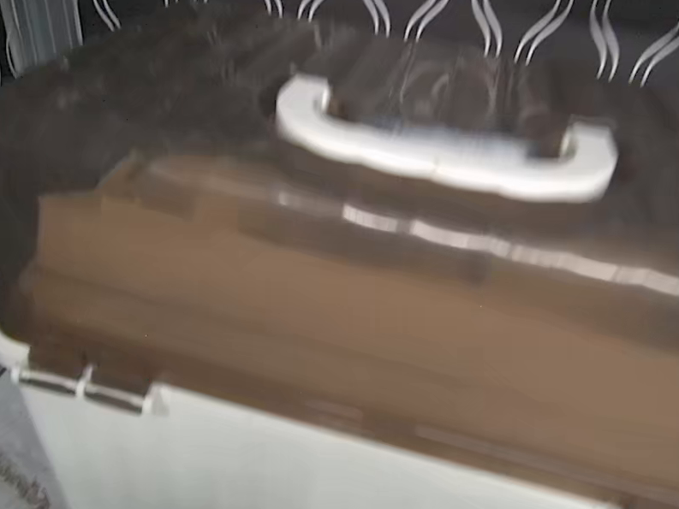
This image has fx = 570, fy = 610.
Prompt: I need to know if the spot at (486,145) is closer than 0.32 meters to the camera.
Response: Yep

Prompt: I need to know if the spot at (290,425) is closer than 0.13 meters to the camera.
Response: Nope

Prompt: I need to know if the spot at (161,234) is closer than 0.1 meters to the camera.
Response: Nope

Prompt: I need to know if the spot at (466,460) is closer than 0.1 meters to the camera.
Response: Nope

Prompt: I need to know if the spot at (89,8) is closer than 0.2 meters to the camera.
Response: Nope

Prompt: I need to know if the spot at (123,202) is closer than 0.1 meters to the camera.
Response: Nope

